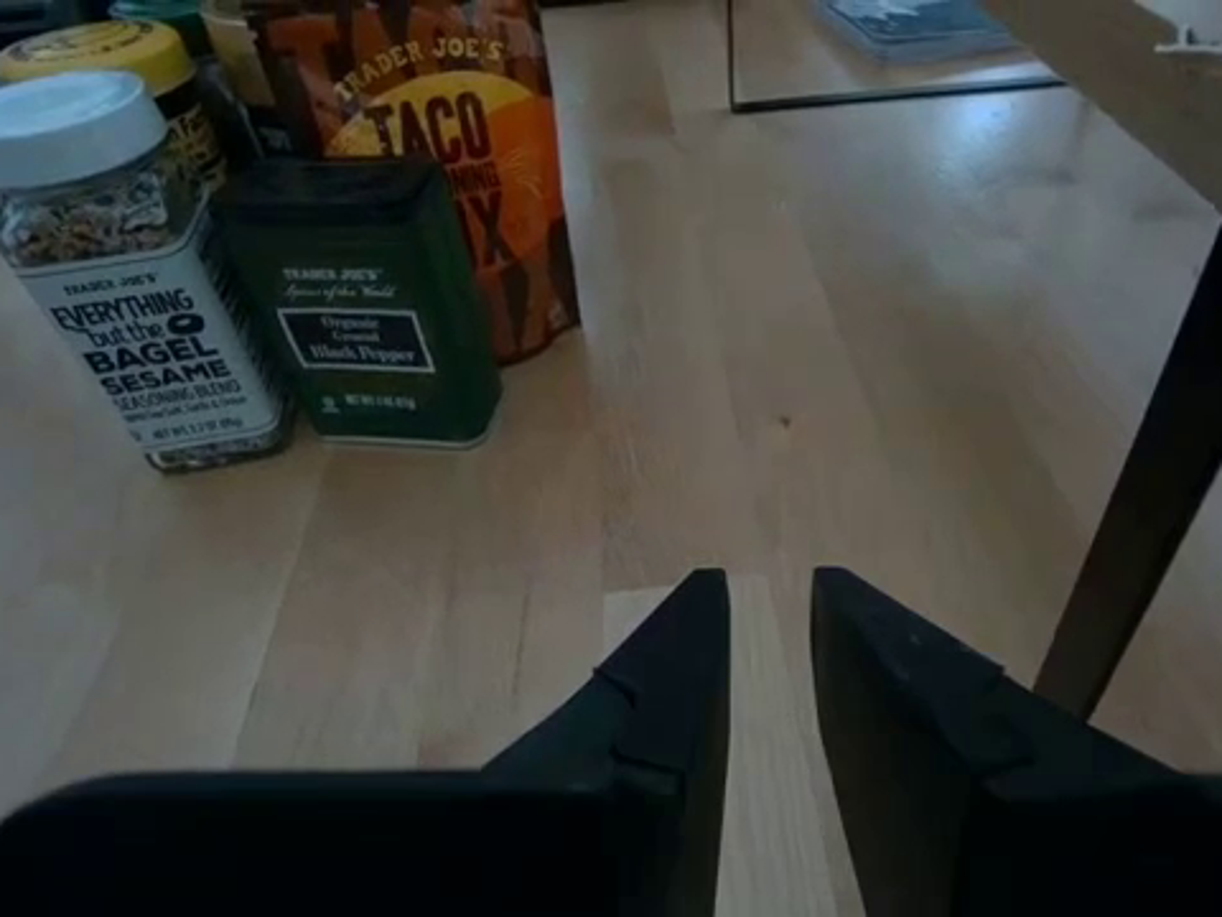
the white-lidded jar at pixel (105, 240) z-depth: 8.2 inches
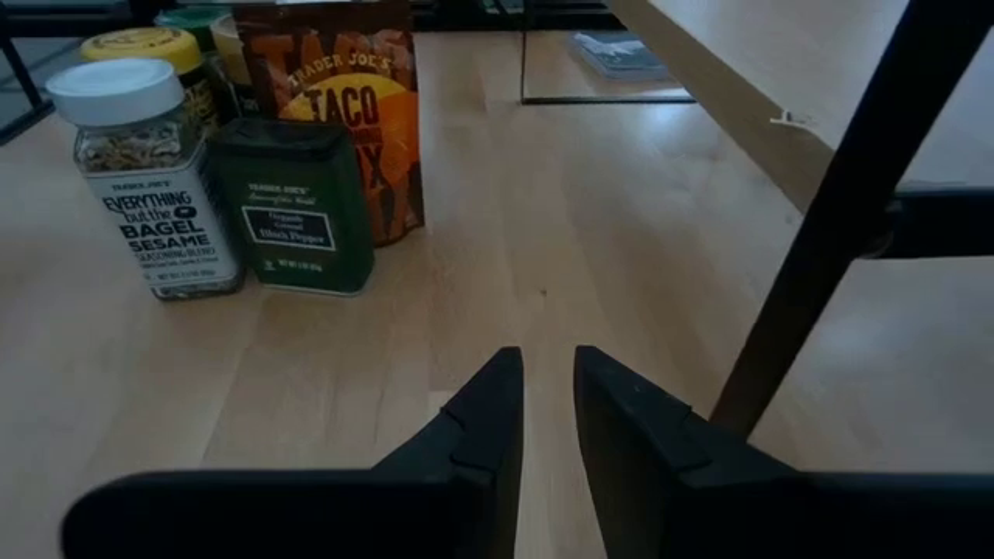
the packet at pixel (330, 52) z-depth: 9.5 inches
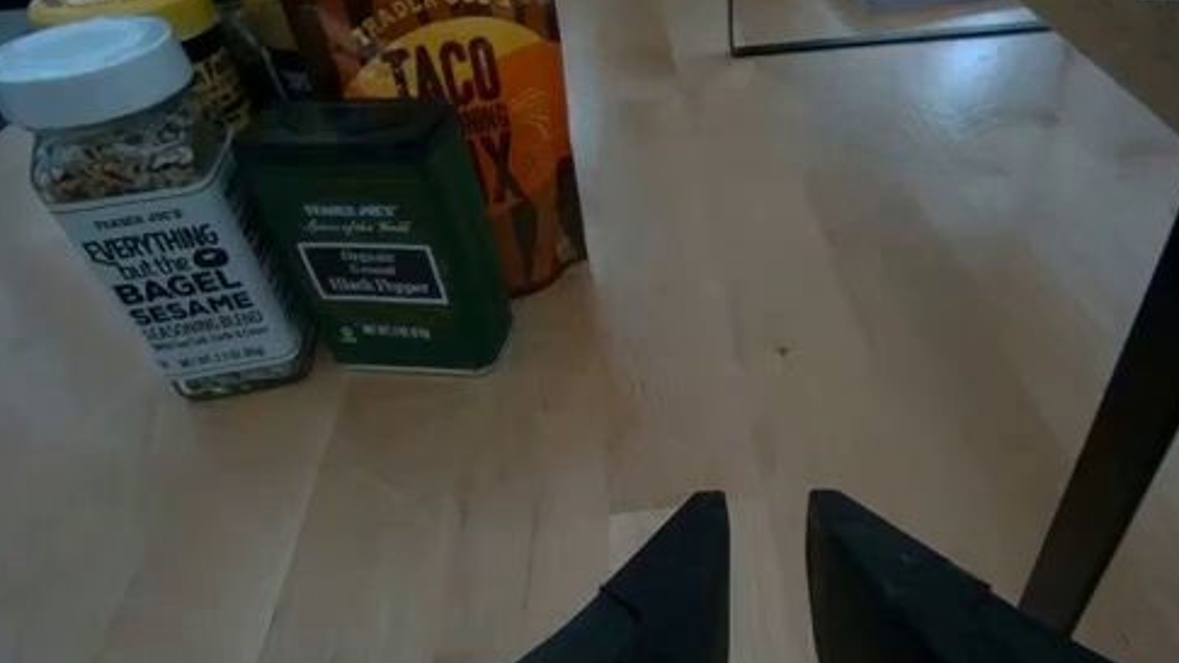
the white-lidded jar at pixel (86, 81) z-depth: 7.5 inches
